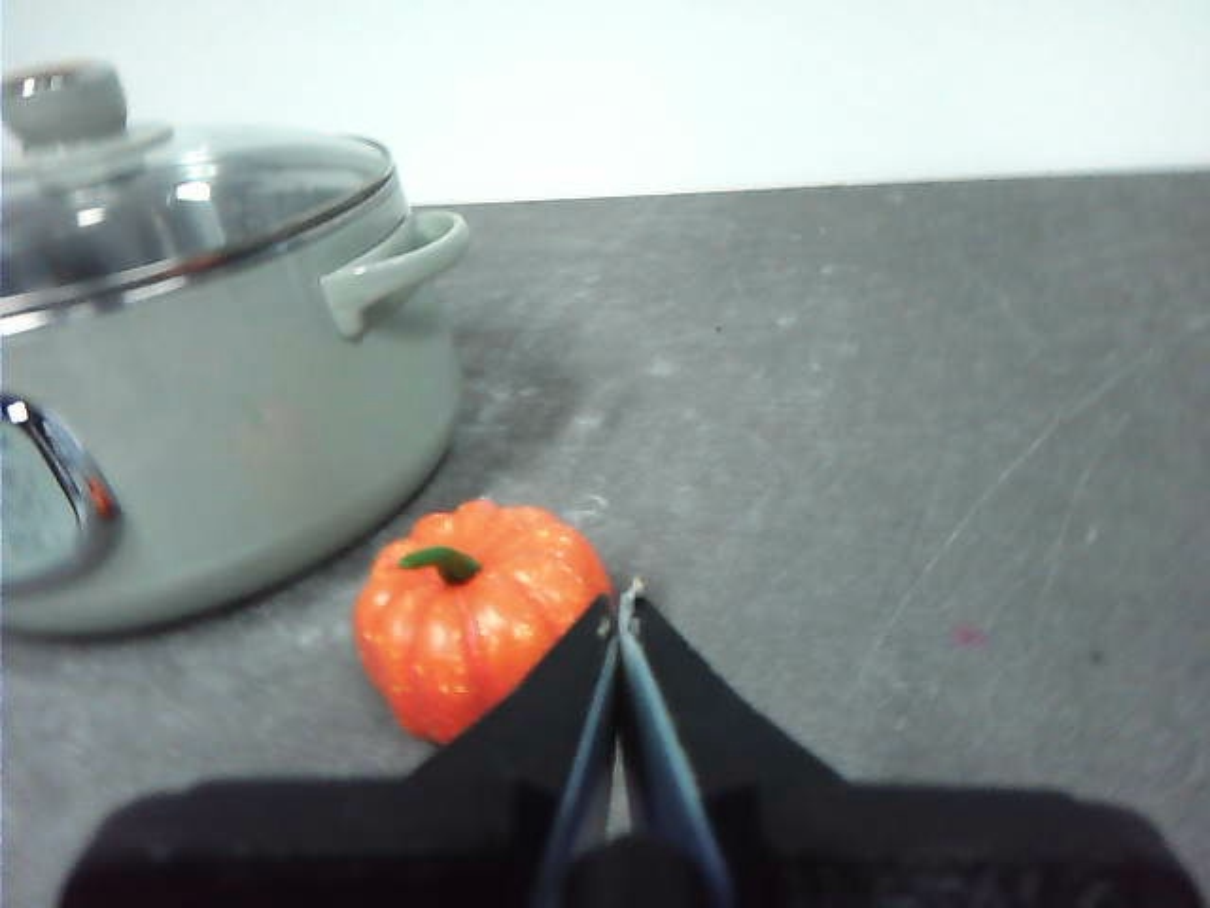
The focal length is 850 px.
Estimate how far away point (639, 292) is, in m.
0.590
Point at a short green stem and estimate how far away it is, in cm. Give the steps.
Pixel: (441, 562)
Endpoints: (411, 552), (475, 573)
Size in pixels = √((475 − 411)² + (573 − 552)²) = 67 px
Physical size ≈ 2.1 cm
Distance = focal length × physical size / size in pixels = 850 × 2.1 / 67 = 26.6 cm
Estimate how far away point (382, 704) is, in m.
0.296
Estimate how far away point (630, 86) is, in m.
0.749
